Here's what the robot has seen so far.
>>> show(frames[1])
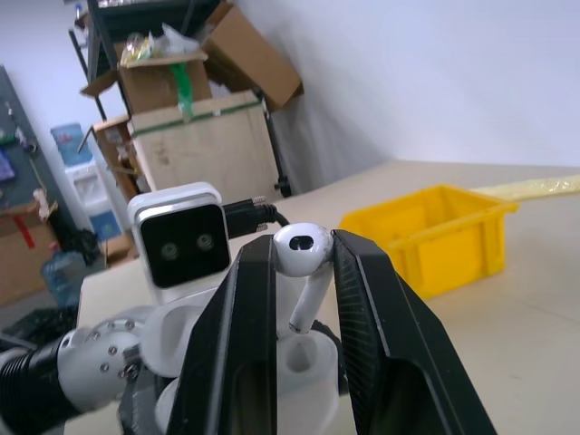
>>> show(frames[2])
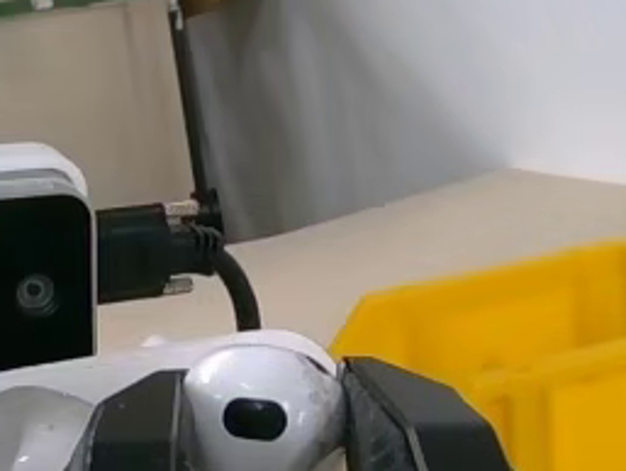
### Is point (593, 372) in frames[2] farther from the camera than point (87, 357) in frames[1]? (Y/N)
Y

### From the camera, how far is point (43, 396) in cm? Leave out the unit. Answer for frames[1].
22.6

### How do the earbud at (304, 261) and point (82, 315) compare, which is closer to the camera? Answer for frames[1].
earbud at (304, 261)

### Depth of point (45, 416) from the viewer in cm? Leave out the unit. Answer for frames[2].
11.2

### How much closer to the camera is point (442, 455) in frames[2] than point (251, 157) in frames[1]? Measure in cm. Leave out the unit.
104.7

